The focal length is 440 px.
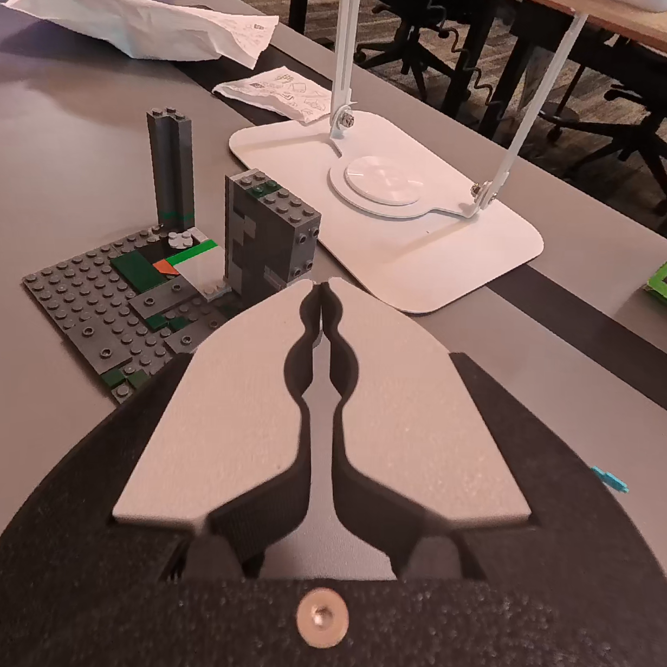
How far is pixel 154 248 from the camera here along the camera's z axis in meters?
0.250

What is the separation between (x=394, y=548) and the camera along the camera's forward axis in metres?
0.074

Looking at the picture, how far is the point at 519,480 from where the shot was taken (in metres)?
0.071

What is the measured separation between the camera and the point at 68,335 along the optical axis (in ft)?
0.671

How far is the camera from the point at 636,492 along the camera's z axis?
0.717 feet

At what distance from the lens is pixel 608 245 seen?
0.353 metres

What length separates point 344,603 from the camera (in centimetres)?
5.3

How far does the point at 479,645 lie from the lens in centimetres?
5.0

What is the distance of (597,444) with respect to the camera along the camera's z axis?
231 mm
